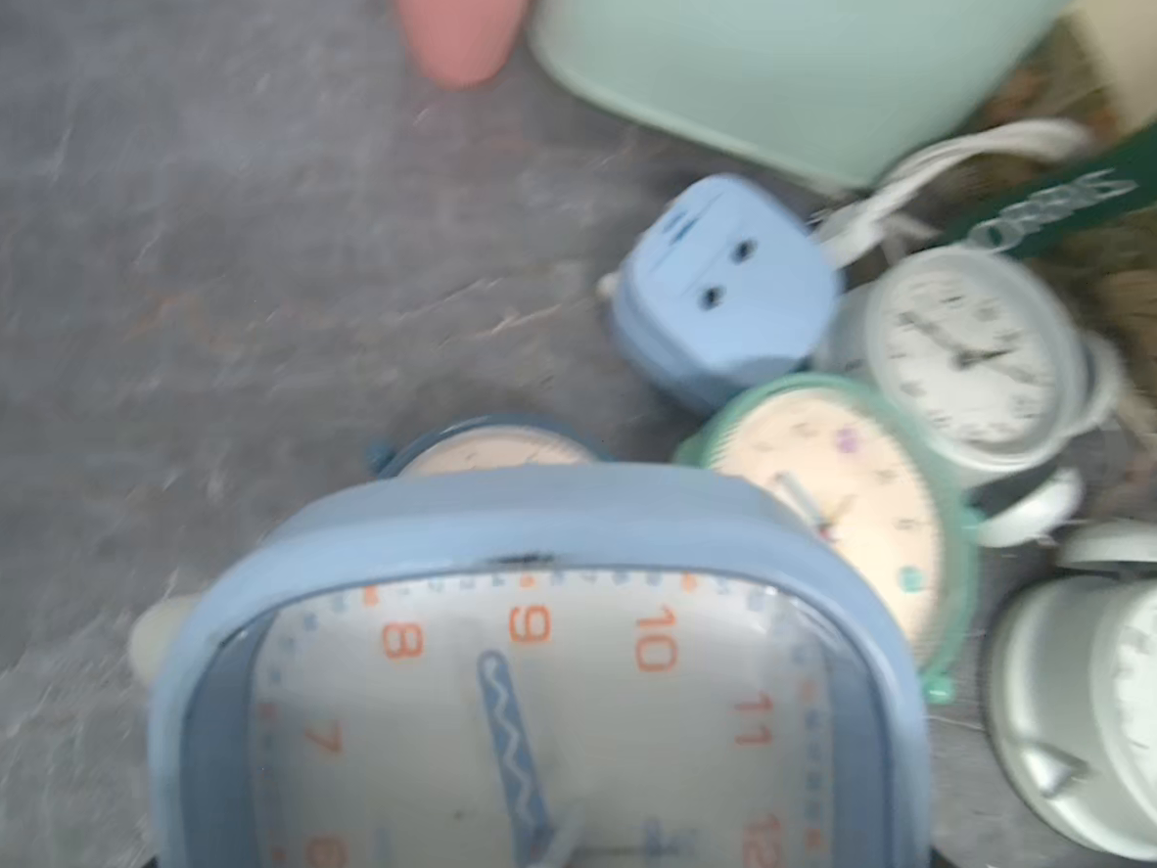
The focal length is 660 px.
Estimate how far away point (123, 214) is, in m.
0.298
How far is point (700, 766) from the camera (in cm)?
8.0
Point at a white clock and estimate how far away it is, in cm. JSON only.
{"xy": [1151, 699], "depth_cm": 27.5}
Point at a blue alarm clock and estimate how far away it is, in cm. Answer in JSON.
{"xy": [413, 829], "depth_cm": 8.2}
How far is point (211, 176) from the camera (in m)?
0.310
